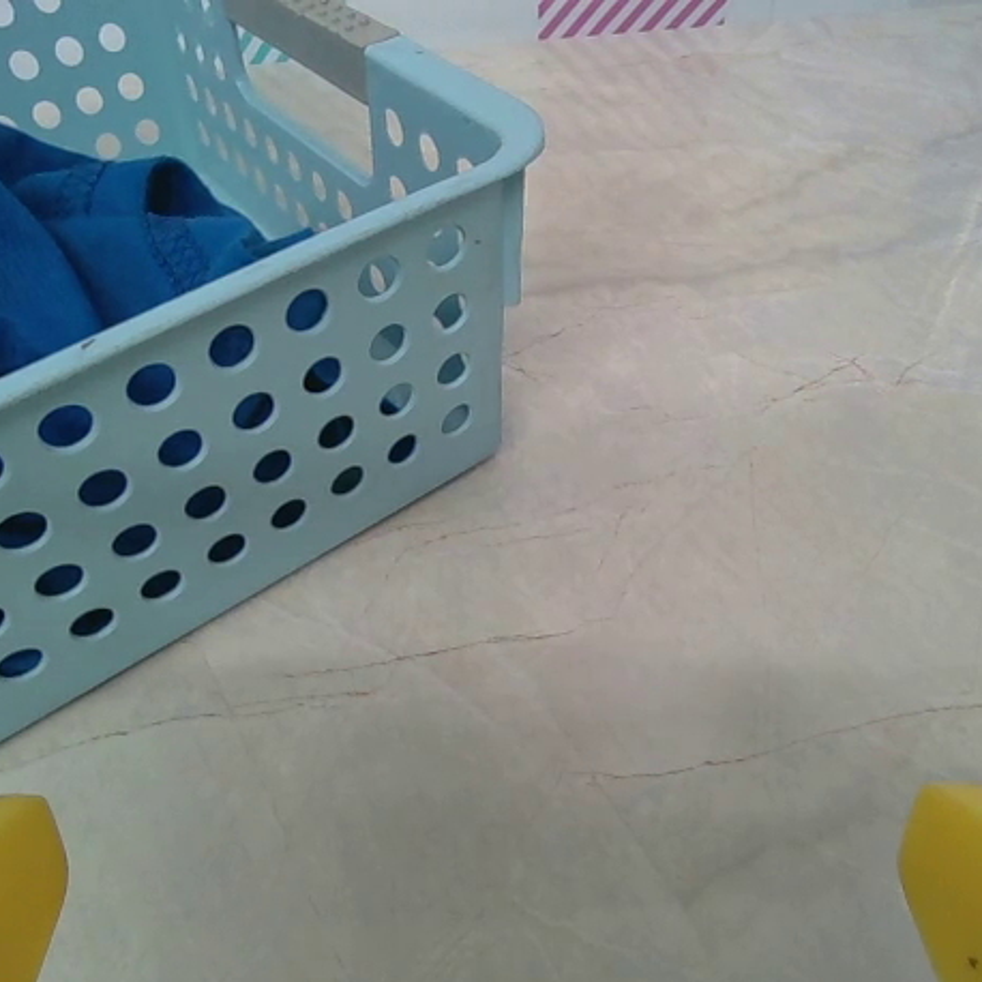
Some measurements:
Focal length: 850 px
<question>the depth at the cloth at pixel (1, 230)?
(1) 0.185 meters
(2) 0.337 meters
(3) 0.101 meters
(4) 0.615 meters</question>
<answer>1</answer>
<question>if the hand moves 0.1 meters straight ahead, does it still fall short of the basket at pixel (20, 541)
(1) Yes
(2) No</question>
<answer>2</answer>
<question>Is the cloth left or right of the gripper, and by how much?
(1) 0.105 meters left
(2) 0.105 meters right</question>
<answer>1</answer>
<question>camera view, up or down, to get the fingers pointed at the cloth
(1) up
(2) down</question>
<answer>1</answer>
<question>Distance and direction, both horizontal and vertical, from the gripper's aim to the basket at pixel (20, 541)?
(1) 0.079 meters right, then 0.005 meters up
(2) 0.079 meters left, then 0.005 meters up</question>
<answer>2</answer>
